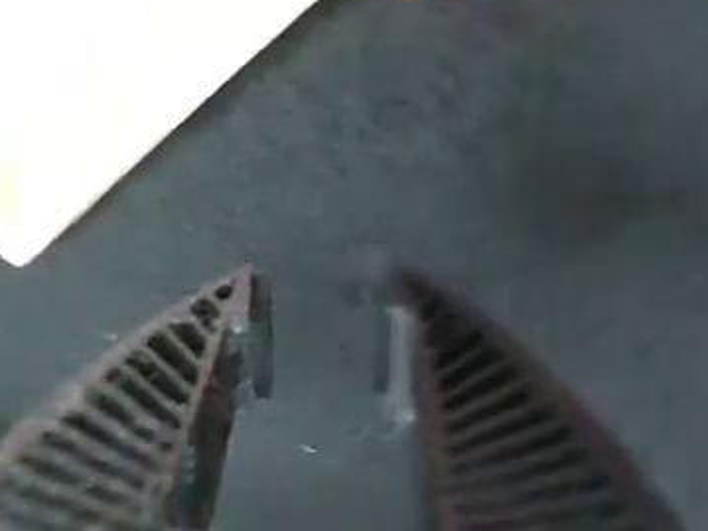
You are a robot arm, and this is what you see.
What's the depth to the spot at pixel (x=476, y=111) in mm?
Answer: 147 millimetres.
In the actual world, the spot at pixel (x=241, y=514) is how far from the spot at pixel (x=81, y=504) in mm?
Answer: 168 millimetres.
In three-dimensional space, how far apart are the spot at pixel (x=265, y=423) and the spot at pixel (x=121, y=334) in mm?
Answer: 41 millimetres.
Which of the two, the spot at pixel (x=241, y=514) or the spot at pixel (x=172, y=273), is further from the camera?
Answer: The spot at pixel (x=241, y=514).
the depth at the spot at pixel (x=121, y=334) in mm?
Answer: 207 millimetres.
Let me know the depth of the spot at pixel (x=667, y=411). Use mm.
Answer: 189 millimetres.
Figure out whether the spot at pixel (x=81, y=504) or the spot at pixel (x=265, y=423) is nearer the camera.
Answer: The spot at pixel (x=81, y=504).
